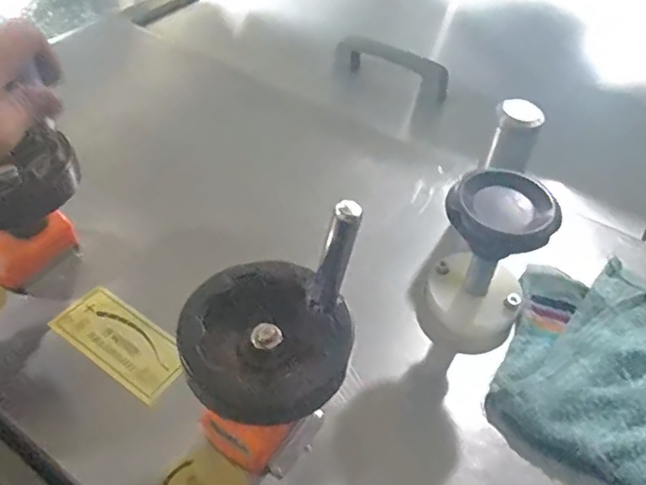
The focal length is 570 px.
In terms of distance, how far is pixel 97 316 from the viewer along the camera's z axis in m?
0.436

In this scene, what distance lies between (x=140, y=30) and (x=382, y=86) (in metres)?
0.329

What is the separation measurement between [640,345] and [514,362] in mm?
93

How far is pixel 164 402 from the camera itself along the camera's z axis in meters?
0.392

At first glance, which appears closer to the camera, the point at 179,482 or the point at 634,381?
the point at 179,482

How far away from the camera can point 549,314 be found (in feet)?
1.483

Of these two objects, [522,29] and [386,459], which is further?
[522,29]

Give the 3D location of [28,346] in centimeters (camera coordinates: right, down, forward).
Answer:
(-21.3, 7.6, 41.5)

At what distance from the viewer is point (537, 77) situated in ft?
2.947

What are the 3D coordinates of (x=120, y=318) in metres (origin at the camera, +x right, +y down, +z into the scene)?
(-0.155, 0.058, 0.438)

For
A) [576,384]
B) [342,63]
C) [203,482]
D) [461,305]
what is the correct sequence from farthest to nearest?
[342,63], [461,305], [576,384], [203,482]

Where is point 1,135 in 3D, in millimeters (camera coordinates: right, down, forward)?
(-193, -64, 344)

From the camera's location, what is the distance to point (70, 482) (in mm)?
363

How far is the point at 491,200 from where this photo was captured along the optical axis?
1.289ft

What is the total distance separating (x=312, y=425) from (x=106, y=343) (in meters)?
0.162

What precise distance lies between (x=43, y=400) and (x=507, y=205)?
1.124 ft

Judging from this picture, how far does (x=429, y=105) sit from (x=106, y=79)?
1.446 feet

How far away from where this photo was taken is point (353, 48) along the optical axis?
0.699 meters

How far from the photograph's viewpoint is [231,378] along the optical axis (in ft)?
0.981

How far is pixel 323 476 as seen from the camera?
366mm

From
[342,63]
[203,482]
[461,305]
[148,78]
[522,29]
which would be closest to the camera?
[203,482]

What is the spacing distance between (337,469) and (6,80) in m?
0.307

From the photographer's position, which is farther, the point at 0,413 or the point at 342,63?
the point at 342,63
